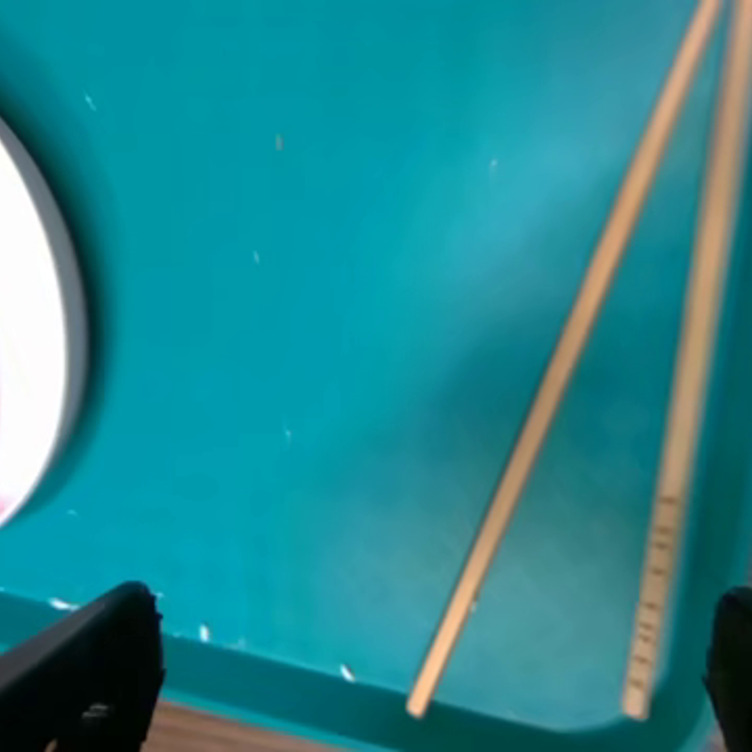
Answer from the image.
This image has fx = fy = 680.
Which horizontal and vertical shift centers the end effector on the teal tray near (335, 166), in millimetres? Left by 30 mm and up by 44 mm.
I'd like the distance from the camera to the teal tray near (335, 166). [millimetres] 200 mm.
Am I, at my fingertips, closer than 70 mm to the thin wooden stick near (663, 118)? (yes/no) No.
